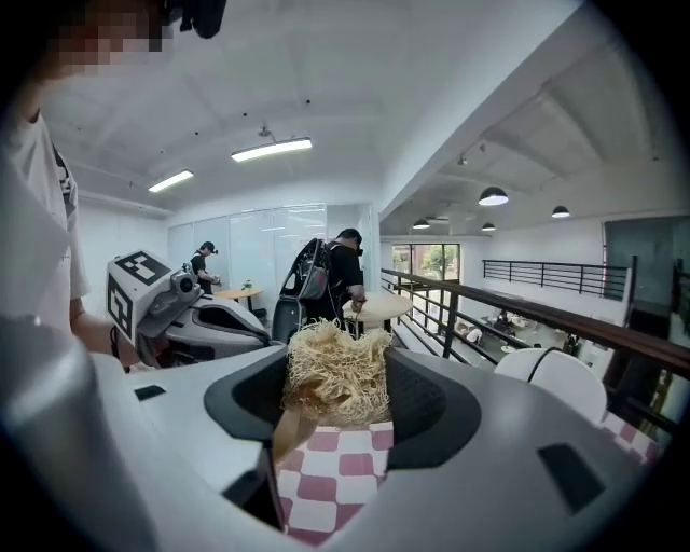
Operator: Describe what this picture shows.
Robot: A wide-angle view from a gripper shows its jaws around a bundle of pale, stringy material above a checked surface, with a second gripper device to the left, people standing at round tables behind, and a railing overlooking a lower floor on the right.
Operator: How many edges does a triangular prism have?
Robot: A triangular prism has nine edges.
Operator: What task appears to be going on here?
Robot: Someone seems to be using a hand-held gripper to pick up or move a clump of pale, shredded-looking material.
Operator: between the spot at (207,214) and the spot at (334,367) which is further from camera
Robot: The spot at (207,214)
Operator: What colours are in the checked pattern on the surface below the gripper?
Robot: The checked pattern is white and a dull pinkish red.
